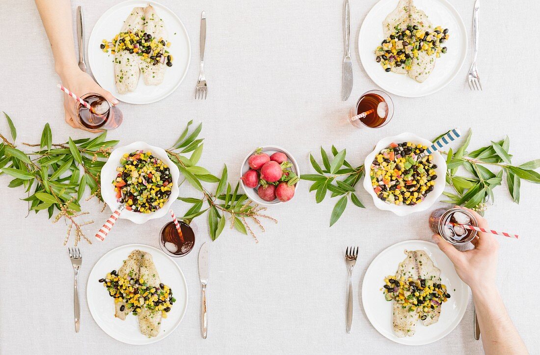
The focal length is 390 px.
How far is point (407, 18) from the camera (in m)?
0.878
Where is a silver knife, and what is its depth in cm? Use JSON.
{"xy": [203, 285], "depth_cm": 89.5}
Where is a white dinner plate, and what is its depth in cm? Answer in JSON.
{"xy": [384, 306], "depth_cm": 89.9}
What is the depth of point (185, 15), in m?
0.891
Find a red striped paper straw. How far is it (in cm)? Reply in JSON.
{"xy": [487, 230], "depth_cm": 79.3}
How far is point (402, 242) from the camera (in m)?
0.888
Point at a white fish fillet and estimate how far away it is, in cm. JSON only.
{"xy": [147, 313], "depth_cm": 88.7}
